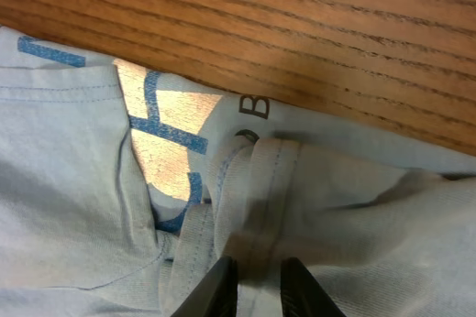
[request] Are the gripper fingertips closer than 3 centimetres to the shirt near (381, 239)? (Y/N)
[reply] N.
